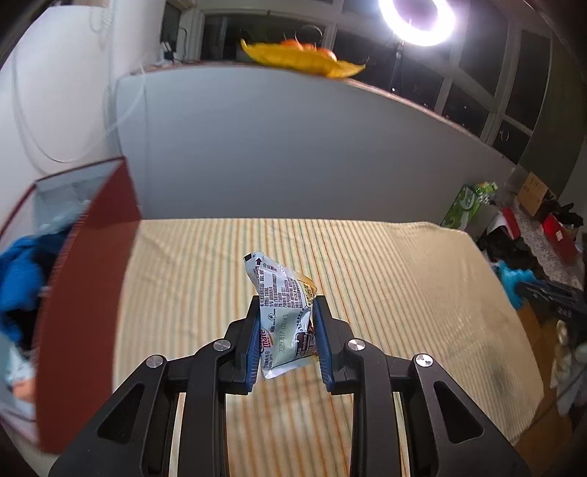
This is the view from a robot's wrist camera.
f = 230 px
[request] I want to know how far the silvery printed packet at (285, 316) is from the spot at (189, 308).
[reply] My estimate is 144 mm.
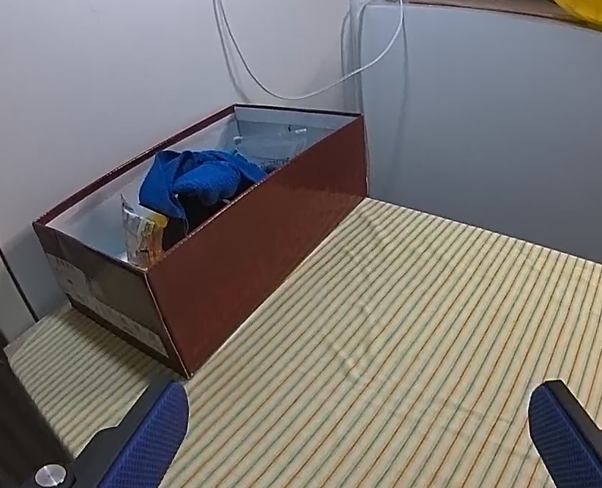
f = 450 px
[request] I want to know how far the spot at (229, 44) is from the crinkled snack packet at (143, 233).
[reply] My estimate is 294 mm.
